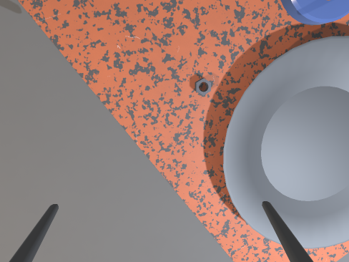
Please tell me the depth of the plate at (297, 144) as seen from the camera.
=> 0.329 metres
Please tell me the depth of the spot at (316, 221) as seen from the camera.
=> 0.346 metres
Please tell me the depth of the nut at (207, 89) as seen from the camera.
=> 0.297 metres
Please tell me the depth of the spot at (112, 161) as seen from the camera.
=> 0.307 metres
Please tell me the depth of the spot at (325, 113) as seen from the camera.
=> 0.325 metres
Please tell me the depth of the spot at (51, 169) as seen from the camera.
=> 0.299 metres
